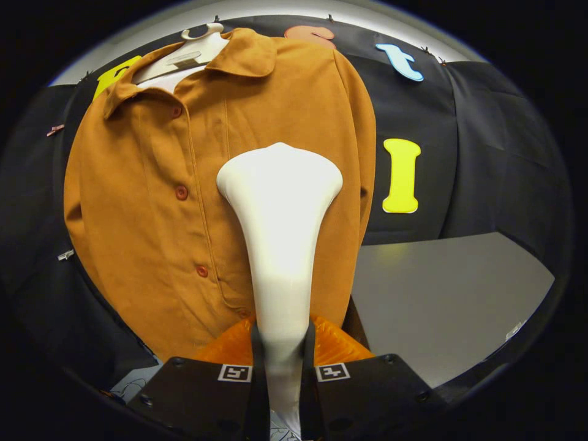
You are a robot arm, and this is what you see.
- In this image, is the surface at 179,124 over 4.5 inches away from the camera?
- yes
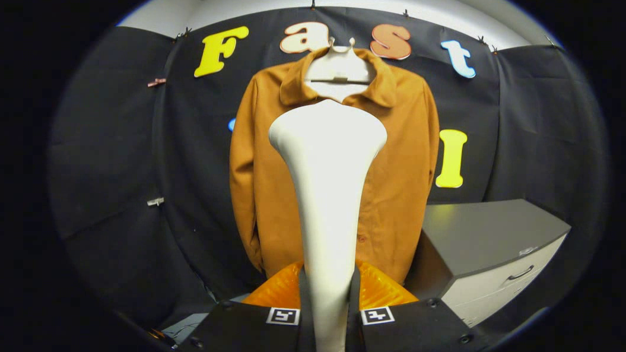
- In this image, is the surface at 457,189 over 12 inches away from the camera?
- yes
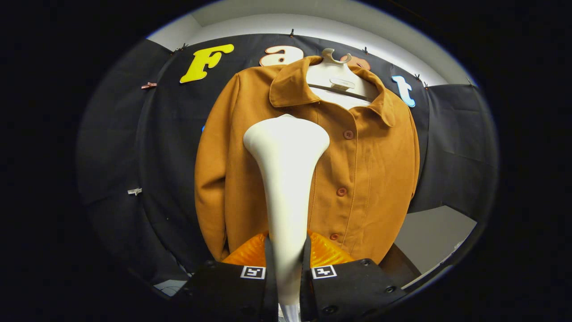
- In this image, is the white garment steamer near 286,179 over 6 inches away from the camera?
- no
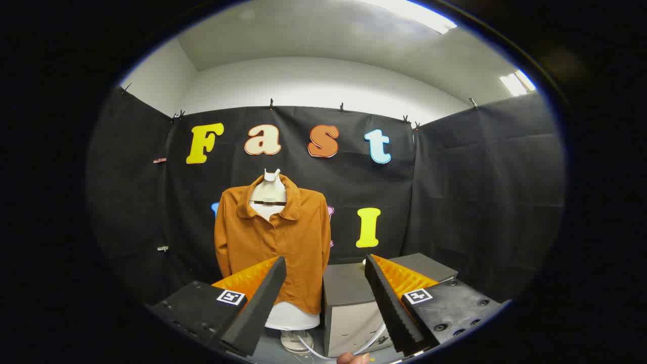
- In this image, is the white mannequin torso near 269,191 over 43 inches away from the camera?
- no
